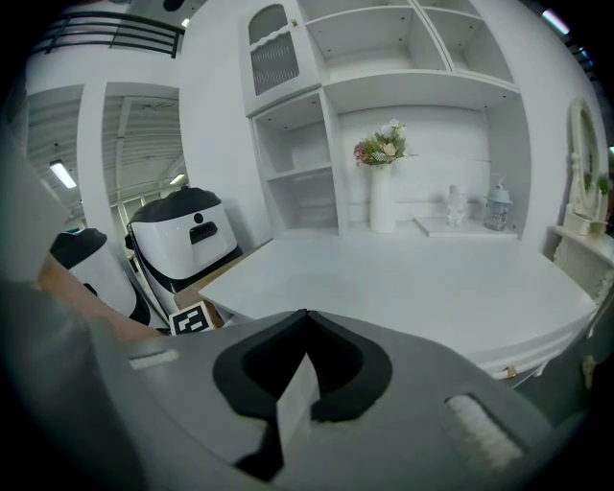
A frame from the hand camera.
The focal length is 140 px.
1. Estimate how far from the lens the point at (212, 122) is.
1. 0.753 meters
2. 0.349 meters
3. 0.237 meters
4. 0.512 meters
1.
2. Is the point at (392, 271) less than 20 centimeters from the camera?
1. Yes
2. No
2.
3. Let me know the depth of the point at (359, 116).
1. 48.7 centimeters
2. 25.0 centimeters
1.
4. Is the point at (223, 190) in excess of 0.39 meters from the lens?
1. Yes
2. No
1.
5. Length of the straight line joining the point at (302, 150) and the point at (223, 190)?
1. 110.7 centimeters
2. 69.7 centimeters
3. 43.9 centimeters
2.
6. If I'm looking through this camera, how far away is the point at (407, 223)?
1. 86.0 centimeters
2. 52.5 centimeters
2.
